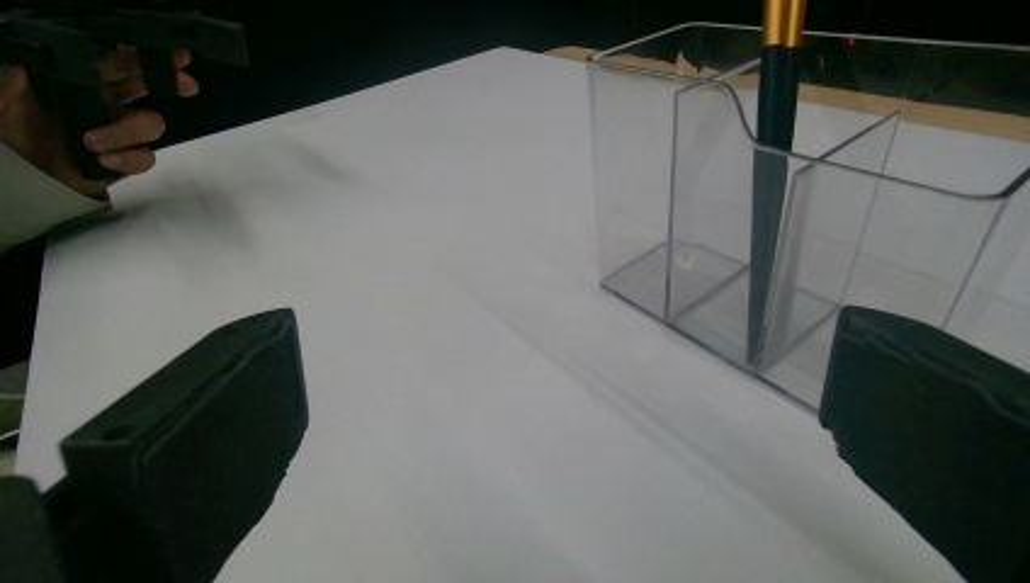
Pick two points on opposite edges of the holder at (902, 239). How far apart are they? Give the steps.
True size ≈ 12.8 cm
Edge pixels: (808, 35), (808, 406)
Apparent size = 406 - 35 = 371 px
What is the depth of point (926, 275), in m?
0.126
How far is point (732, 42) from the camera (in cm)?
20.2
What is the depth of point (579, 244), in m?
0.281
